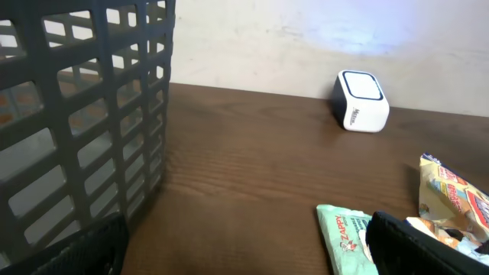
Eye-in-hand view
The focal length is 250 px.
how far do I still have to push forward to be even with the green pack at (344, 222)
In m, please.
~0.132 metres
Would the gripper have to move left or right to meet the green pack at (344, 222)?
right
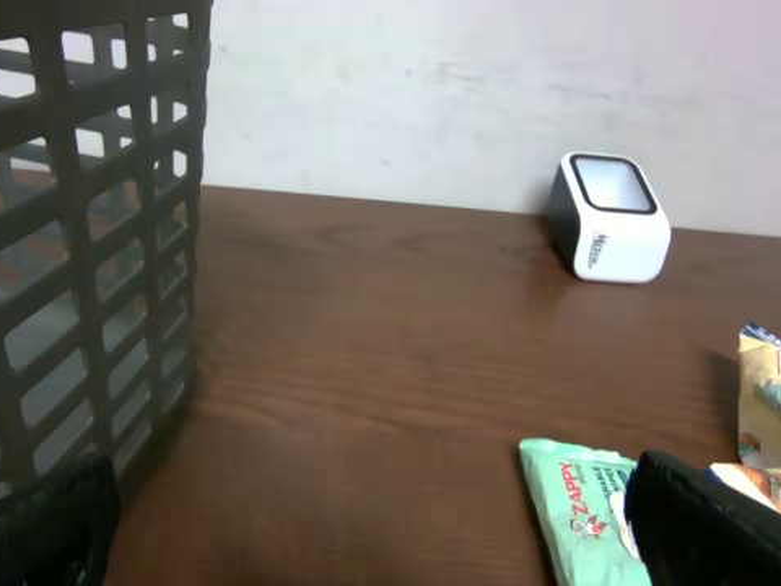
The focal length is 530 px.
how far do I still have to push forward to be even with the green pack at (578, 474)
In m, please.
~0.136 metres
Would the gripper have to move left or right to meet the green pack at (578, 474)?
right
